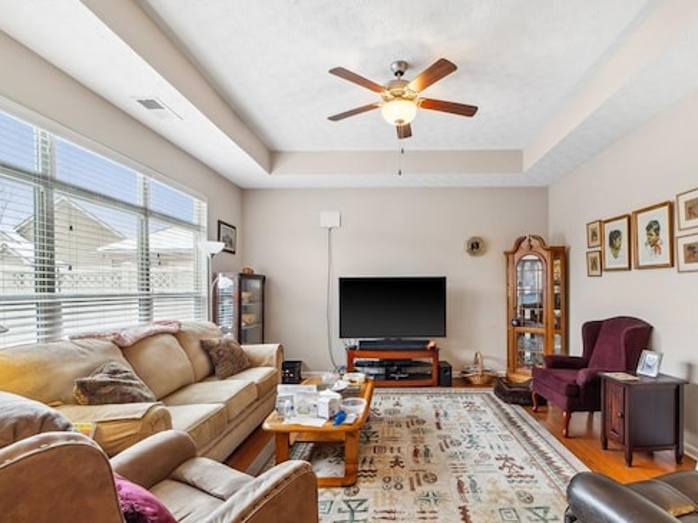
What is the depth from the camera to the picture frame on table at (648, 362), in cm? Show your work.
Opposite edges: (651, 350), (646, 376)
Actual span across the line of sight: about 20.0 cm
Span in the image = sqrt((651 - 646)^2 + (376 - 350)^2) = 26 px
Focal length: about 360 px
Depth = focal length * actual span / span in the image = 360 * 20.0 / 26 = 276.9 cm
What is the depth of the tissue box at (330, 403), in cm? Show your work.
Opposite edges: (327, 390), (327, 419)
Actual span across the line of sight: about 18.6 cm
Span in the image = 419 - 390 = 29 px
Depth = focal length * actual span / span in the image = 360 * 18.6 / 29 = 230.9 cm
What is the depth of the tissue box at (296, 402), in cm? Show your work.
Opposite edges: (275, 399), (317, 399)
Actual span across the line of sight: about 26.4 cm
Span in the image = 317 - 275 = 42 px
Depth = focal length * actual span / span in the image = 360 * 26.4 / 42 = 226.3 cm
